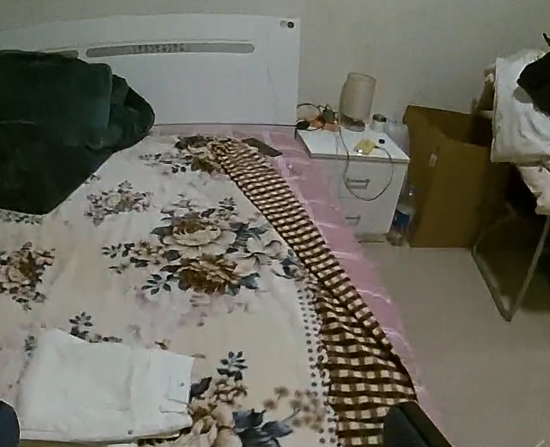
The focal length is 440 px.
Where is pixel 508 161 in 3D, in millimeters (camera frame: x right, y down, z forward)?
(994, -285, 1662)

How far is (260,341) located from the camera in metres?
0.846

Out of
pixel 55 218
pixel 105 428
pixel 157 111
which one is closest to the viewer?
pixel 105 428

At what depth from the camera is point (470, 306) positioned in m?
1.859

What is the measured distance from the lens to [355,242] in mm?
1211

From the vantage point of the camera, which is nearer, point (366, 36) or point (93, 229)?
point (93, 229)

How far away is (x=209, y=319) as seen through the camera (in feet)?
2.916

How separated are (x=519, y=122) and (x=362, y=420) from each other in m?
1.433

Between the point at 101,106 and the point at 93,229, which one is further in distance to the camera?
the point at 101,106

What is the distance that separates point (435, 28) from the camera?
6.338 feet

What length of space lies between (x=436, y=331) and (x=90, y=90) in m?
1.658

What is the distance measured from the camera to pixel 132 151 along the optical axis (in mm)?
1553

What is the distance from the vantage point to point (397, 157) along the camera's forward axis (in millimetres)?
1872

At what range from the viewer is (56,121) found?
1.338 meters

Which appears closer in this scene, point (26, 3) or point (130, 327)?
point (130, 327)

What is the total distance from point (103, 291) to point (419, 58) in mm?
1844

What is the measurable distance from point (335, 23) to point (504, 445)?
183.9 cm

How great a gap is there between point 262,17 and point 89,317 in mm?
1443

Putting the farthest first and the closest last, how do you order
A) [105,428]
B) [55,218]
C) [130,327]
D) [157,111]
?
[157,111], [55,218], [130,327], [105,428]

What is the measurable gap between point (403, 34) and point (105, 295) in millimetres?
1791

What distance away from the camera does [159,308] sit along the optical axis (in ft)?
2.946

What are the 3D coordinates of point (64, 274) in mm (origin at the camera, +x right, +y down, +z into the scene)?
(-497, 115, 951)

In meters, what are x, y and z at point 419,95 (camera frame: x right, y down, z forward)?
(0.760, -0.672, 2.132)
